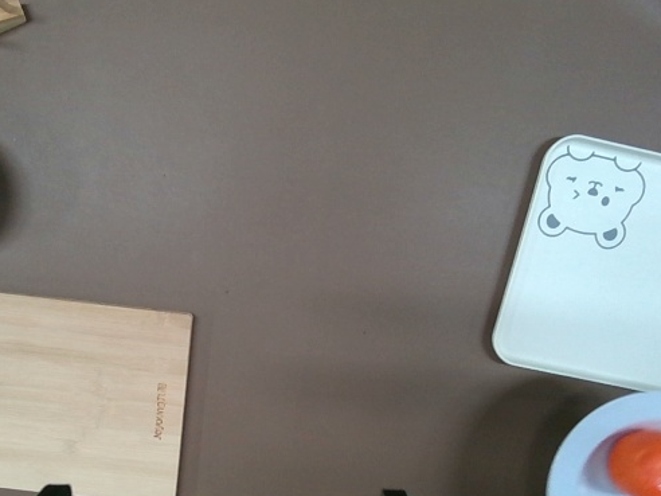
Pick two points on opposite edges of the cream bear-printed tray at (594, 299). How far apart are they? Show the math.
Real size ≈ 26.9 cm
Edges: (585, 378), (631, 147)
Size in the image = √((631 - 585)² + (378 - 147)²) = 236 px
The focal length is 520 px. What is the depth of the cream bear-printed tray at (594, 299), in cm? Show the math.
Distance = focal length · real size / size in the image = 520 · 26.9 / 236 = 59.3 cm
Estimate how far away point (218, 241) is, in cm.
59.5
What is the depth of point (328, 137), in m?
0.578
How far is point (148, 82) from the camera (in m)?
0.564
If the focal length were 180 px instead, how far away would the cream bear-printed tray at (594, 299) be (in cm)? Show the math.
Distance = focal length · real size / size in the image = 180 · 26.9 / 236 = 20.5 cm
